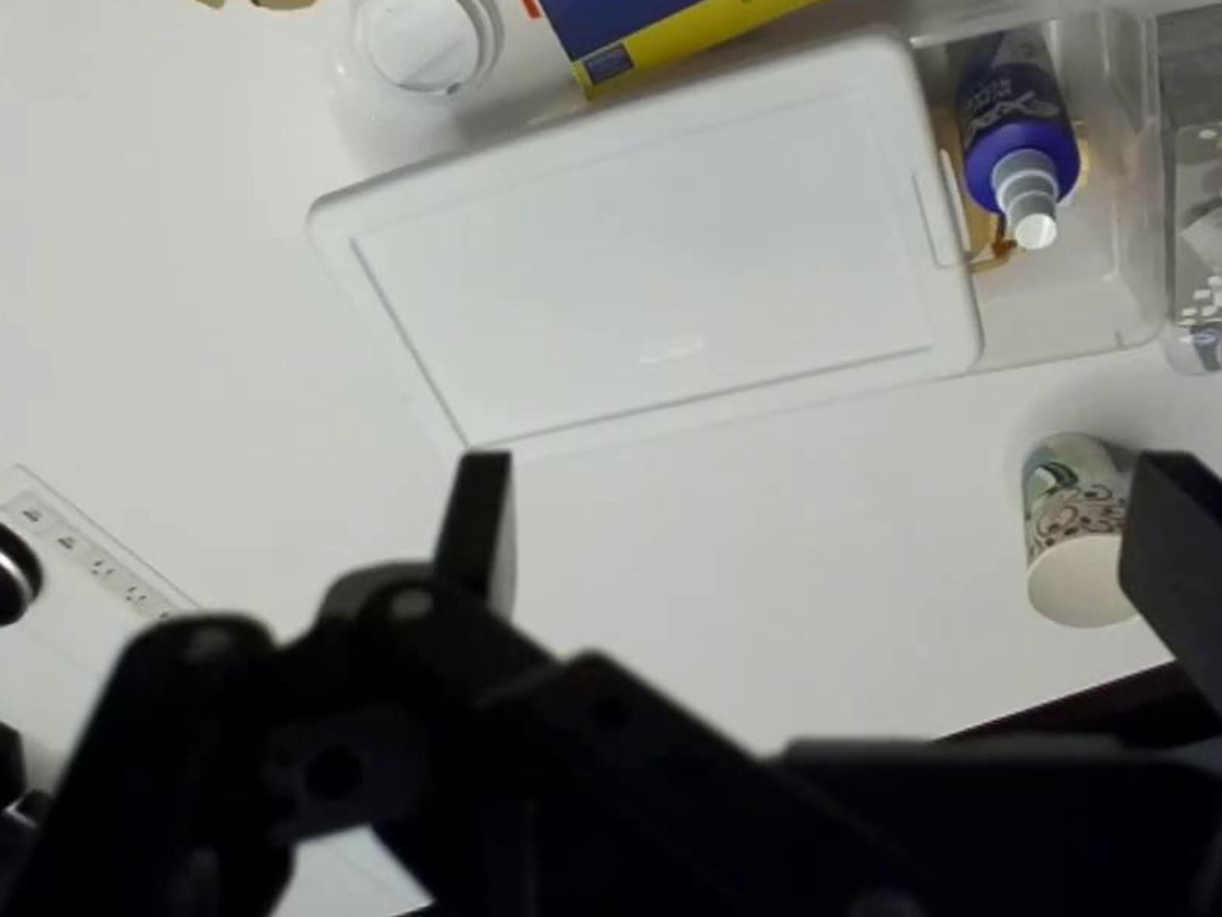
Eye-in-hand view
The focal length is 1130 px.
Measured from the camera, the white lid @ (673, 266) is 59.8cm away.
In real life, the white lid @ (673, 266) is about 31.7cm long.
